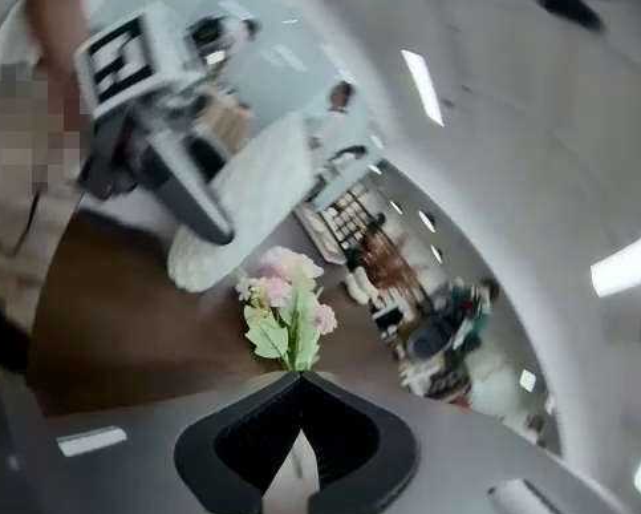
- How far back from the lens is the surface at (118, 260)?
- Approx. 14.4cm
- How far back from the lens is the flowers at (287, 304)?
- Approx. 24.0cm
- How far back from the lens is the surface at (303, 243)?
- Approx. 58.8cm
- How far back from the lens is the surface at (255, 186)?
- Approx. 14.5cm
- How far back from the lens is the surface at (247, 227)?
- Approx. 15.8cm
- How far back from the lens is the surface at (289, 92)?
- Approx. 273.1cm
